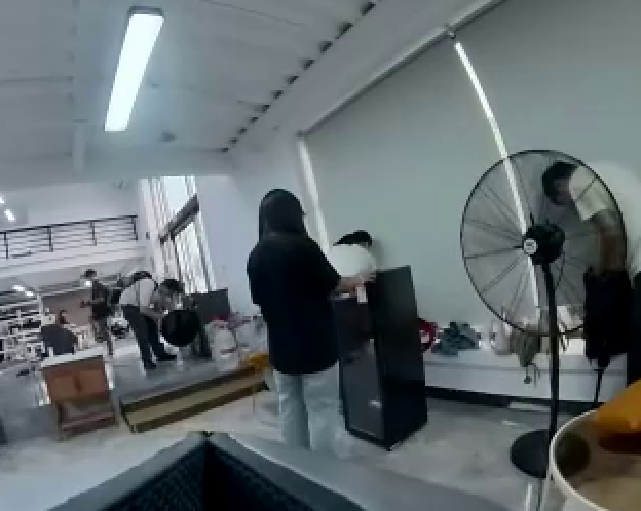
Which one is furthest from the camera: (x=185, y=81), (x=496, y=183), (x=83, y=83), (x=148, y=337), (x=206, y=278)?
(x=206, y=278)

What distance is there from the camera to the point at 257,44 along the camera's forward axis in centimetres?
219.4

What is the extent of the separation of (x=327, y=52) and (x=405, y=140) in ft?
3.286

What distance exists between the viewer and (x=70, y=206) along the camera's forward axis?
3.528 metres

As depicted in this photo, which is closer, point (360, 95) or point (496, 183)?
point (496, 183)

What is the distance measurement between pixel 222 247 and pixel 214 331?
1.472 m

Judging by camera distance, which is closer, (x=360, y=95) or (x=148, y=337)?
(x=360, y=95)

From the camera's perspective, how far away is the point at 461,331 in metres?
2.255

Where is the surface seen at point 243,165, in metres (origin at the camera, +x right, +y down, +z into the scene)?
(-0.926, -1.160, 3.812)

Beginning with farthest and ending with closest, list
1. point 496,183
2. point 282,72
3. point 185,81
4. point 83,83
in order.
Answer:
point 282,72
point 185,81
point 83,83
point 496,183

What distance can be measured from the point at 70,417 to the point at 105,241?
2.721 m

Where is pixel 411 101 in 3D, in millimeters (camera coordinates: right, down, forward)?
(766, -1205, 2463)

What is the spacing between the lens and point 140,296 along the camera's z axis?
10.784 feet

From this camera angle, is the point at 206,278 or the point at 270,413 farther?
the point at 206,278

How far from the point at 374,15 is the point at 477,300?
222.1 centimetres

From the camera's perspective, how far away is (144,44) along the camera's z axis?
138.3 cm

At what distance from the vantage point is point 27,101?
159.3 cm

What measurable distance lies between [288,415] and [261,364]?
2.628 feet

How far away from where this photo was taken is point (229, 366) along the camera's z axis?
3.297 metres

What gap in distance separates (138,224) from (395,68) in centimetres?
396.2

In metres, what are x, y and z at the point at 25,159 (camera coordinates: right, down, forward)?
(-2.902, -1.114, 2.192)

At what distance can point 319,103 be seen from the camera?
2840 mm

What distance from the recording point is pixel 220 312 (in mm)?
3809
